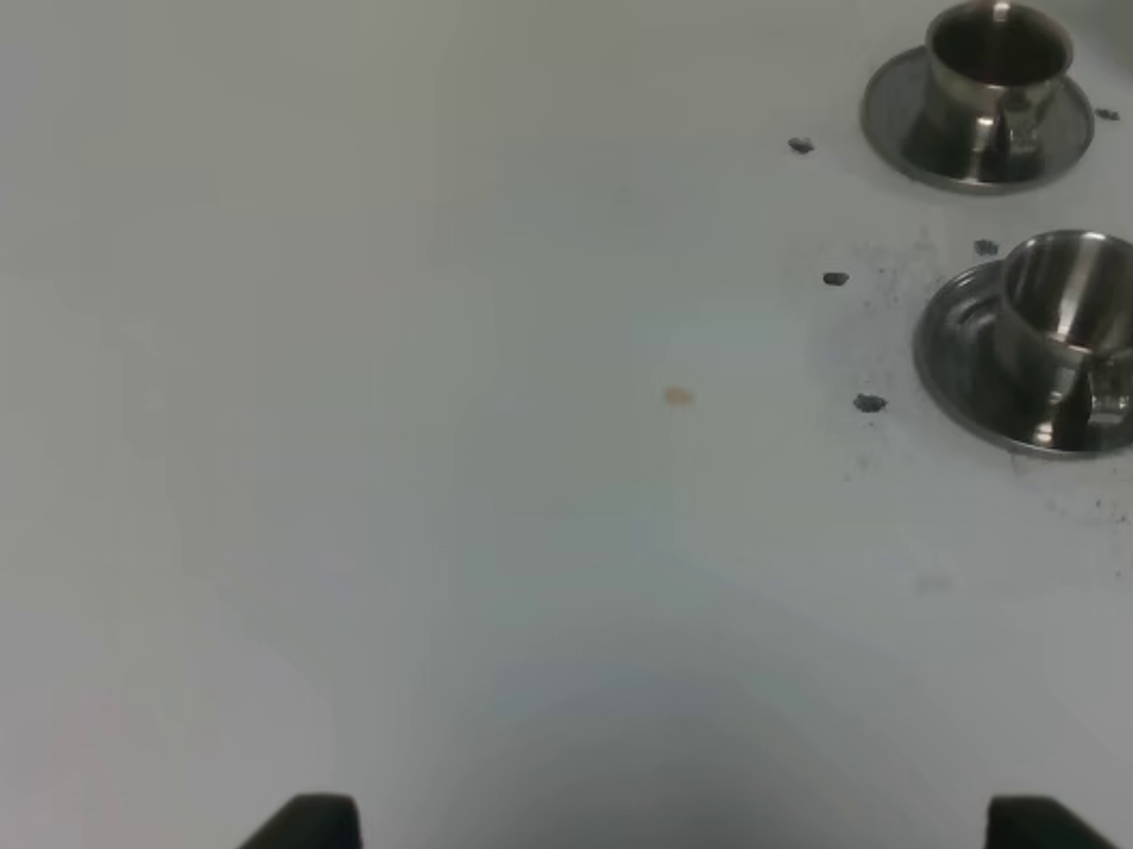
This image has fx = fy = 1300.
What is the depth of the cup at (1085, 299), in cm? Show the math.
Physical span: about 6.4 cm
Edge pixels: (1049, 409), (1107, 236)
Span in pixels = sqrt((1107 - 1049)^2 + (409 - 236)^2) = 182 px
Depth = focal length * physical span / span in pixels = 1300 * 6.4 / 182 = 45.7 cm
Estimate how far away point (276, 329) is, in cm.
48.6
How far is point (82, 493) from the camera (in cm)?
44.3
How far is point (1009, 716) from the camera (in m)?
0.400
